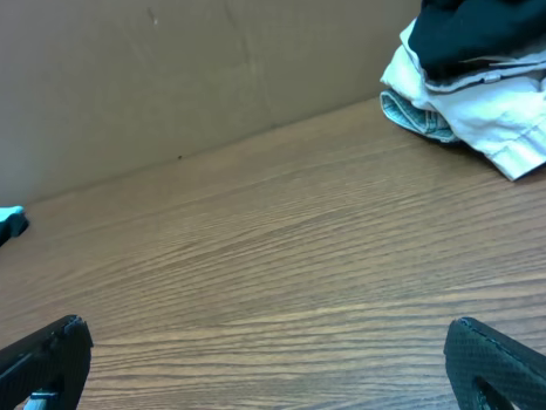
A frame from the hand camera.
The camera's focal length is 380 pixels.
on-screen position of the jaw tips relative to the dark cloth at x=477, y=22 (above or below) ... below
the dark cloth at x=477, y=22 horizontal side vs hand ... right
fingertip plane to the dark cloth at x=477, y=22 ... 10.6 inches
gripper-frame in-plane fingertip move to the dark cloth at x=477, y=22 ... right: 6.7 inches, then up: 2.9 inches
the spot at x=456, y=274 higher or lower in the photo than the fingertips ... higher
